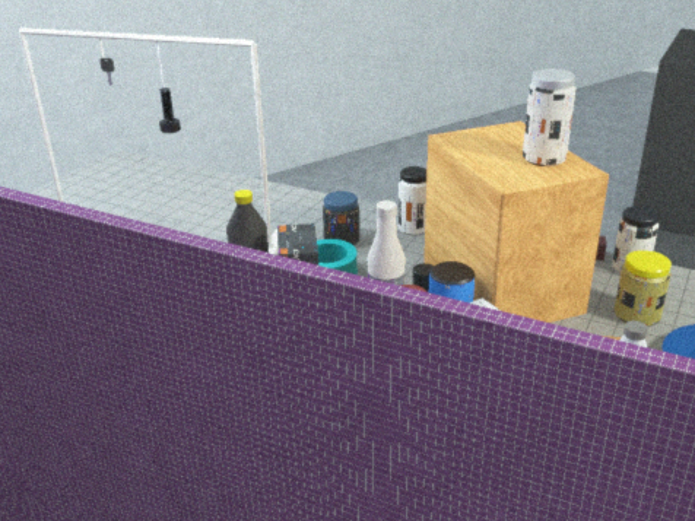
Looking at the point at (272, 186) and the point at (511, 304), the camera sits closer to the point at (511, 304).
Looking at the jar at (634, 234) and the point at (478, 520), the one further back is the jar at (634, 234).
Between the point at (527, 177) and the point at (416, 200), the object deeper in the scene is the point at (416, 200).
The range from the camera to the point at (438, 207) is 1.40 metres.
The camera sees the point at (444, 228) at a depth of 1.39 metres.
